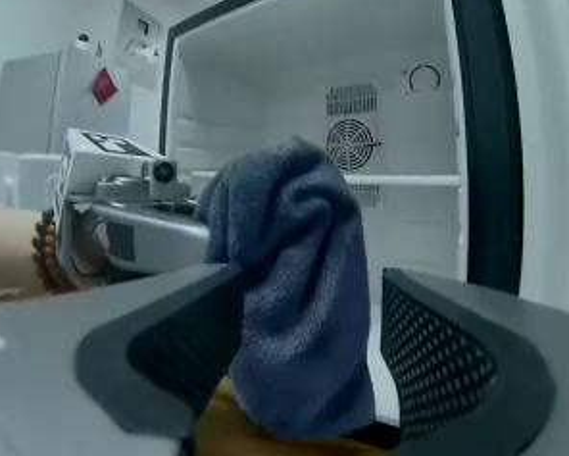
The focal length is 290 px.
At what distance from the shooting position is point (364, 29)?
292mm

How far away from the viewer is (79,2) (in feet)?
4.476

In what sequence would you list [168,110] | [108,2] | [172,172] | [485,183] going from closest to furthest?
[485,183], [172,172], [168,110], [108,2]

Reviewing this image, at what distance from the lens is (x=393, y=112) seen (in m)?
0.388

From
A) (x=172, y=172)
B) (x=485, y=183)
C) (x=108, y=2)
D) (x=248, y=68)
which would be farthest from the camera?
(x=108, y=2)

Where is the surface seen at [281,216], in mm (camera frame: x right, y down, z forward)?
(-1, -4, 99)

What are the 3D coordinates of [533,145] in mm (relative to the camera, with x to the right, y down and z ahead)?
(104, -27, 94)

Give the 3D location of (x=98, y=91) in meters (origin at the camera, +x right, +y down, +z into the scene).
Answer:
(-0.975, -0.626, 1.253)

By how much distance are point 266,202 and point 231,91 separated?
1.377 feet

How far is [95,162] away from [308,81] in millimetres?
386

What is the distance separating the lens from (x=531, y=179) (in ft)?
0.322

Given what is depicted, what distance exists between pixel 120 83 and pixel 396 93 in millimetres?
1599

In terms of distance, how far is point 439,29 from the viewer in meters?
0.266

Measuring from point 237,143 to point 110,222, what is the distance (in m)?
0.352

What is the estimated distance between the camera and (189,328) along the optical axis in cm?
7.8

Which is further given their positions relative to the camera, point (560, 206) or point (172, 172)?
point (172, 172)

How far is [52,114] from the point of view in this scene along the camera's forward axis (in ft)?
3.519

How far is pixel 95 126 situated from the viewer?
4.267 feet

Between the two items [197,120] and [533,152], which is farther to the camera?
[197,120]

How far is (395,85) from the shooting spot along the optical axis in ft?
1.230

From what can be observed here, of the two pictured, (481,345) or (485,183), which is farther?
(485,183)

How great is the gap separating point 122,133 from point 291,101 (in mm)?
1417
